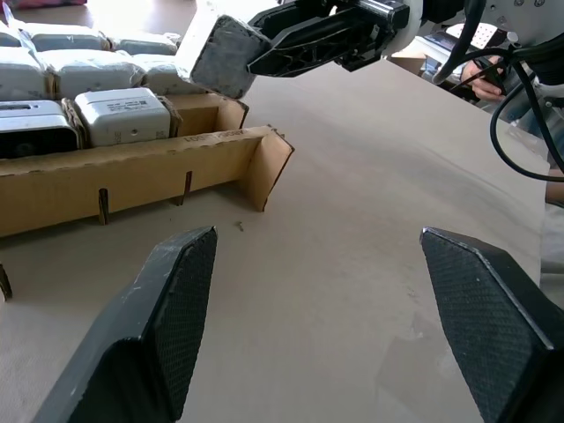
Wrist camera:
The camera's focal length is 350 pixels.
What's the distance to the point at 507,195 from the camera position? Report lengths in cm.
approx. 36.7 centimetres

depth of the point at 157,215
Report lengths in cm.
approx. 18.3 centimetres

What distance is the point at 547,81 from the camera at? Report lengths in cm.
approx. 27.5 centimetres

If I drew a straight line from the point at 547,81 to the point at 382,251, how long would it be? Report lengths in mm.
approx. 201 millimetres

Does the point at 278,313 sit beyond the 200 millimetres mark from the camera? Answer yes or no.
no

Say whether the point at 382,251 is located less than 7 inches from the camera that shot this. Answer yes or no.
no

